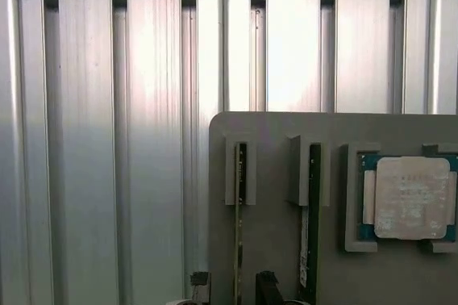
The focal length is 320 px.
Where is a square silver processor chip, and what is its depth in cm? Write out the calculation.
Pixel: (412, 183)
Endpoints: (410, 239), (413, 156)
Span in pixels = √((413 − 410)² + (239 − 156)²) = 83 px
True span ≈ 4.3 cm
Depth = focal length × true span / span in pixels = 320 × 4.3 / 83 = 16.6 cm
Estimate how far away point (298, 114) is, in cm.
17.7
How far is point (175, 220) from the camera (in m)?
0.19
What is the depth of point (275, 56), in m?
0.18
